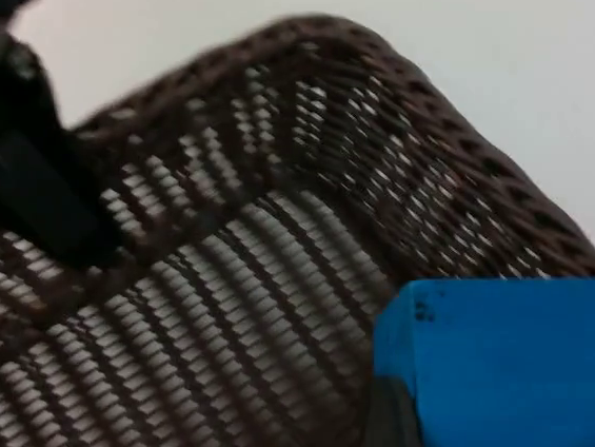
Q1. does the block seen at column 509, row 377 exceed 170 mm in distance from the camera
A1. No.

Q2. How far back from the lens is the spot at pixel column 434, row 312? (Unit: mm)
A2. The estimated depth of the spot at pixel column 434, row 312 from the camera is 101 mm.

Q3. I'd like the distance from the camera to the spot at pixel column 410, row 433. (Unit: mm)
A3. The spot at pixel column 410, row 433 sits 91 mm from the camera.

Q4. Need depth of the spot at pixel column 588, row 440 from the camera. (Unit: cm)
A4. The estimated depth of the spot at pixel column 588, row 440 from the camera is 9.4 cm.

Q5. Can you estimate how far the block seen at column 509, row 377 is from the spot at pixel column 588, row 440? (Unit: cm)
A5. Straight-line distance, the spot at pixel column 588, row 440 to the block seen at column 509, row 377: 1.4 cm.

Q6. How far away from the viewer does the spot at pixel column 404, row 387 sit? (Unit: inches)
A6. Relative to the camera, the spot at pixel column 404, row 387 sits at a depth of 4.3 in.

